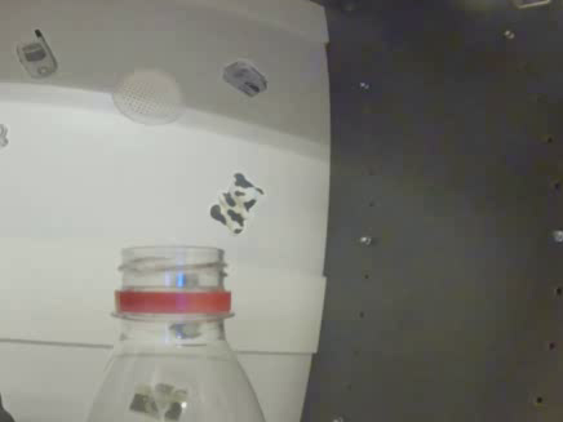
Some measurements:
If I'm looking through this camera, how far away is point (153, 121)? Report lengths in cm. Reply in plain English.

It's roughly 34.2 centimetres from the lens.

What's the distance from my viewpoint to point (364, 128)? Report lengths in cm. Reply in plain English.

The depth is 38.5 centimetres.

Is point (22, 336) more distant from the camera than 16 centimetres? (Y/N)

Y.

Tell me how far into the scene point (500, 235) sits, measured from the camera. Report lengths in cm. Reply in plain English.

Close to 24.3 centimetres.

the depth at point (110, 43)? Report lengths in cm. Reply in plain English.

The depth is 33.8 centimetres.

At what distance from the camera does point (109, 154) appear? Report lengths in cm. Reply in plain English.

It's about 31.5 centimetres away.

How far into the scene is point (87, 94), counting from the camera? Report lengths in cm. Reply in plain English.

I'd estimate 31.6 centimetres.

